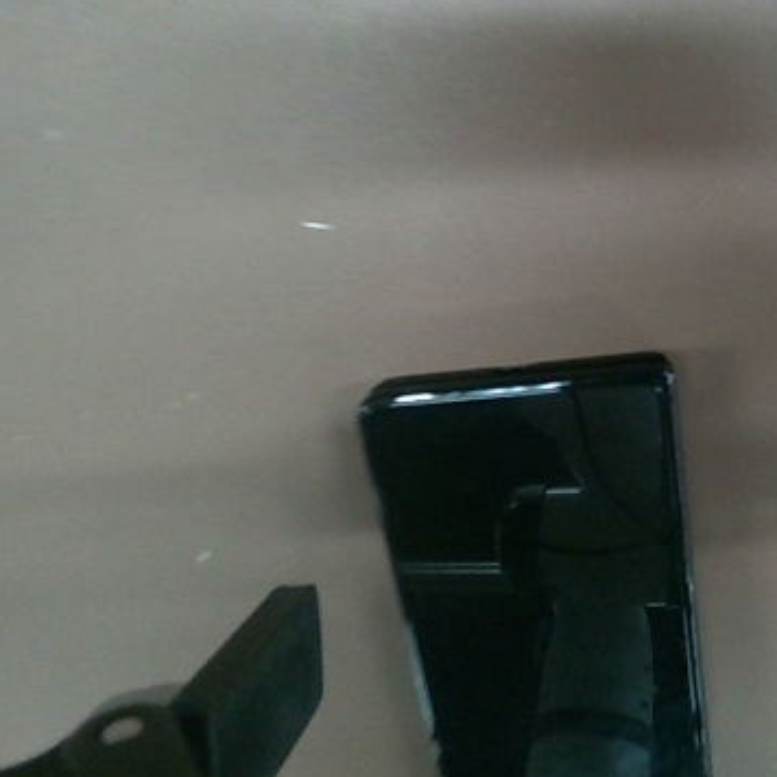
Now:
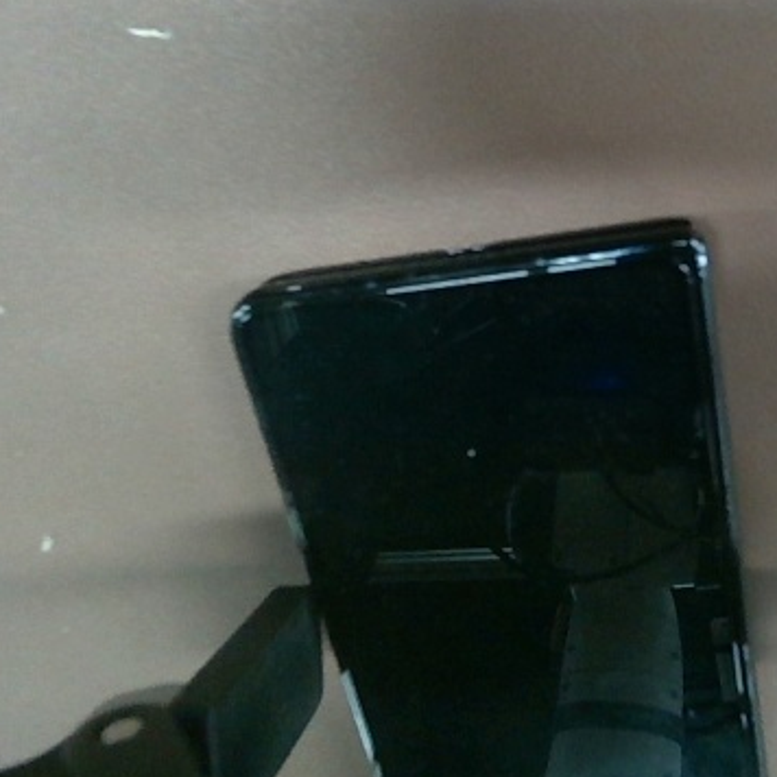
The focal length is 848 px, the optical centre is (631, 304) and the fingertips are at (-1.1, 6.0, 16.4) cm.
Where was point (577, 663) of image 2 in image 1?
[556, 673]
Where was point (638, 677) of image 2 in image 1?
[611, 687]
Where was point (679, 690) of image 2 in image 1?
[650, 701]
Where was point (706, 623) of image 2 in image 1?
[676, 638]
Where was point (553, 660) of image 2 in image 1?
[535, 670]
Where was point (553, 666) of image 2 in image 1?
[535, 676]
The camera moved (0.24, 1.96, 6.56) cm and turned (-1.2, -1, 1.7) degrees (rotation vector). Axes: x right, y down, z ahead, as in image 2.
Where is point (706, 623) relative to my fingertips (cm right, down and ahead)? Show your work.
Same point in image 1: (676, 638)
Lens distortion: small
With the camera's turn undone = (676, 638) rotated by (1.2, 1, -1.7) degrees = (700, 616)
Shift in y = 616 - 623 = -7 px, too small to triangulate
Depth ≈ 14.4 cm
Right of the camera = (x - centre x) * depth / focal length = (706 - 631) * 14.4 / 848 = 1.3 cm
Down from the camera = (y - centre y) * depth / focal length = (623 - 304) * 14.4 / 848 = 5.4 cm
Offset = (right, down, depth) - fingertips = (1.3, 5.4, 14.4) - (-1.1, 6.0, 16.4) = (2.4, -0.6, -2.0) cm
Between the fingers? maybe
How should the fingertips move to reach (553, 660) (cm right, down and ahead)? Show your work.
Same point in image 1: (535, 670)
Lens distortion: small
With the camera's turn undone = (535, 670) rotated by (1.2, 1, -1.7) degrees = (561, 651)
Shift in y = 651 - 660 = -9 px, too small to triangulate
Depth ≈ 14.6 cm
Right of the camera = (x - centre x) * depth / focal length = (553 - 631) * 14.6 / 848 = -1.3 cm
Down from the camera = (y - centre y) * depth / focal length = (660 - 304) * 14.6 / 848 = 6.1 cm
Offset = (right, down, depth) - fingertips = (-1.3, 6.1, 14.6) - (-1.1, 6.0, 16.4) = (-0.2, 0.1, -1.8) cm
Between the fingers? yes
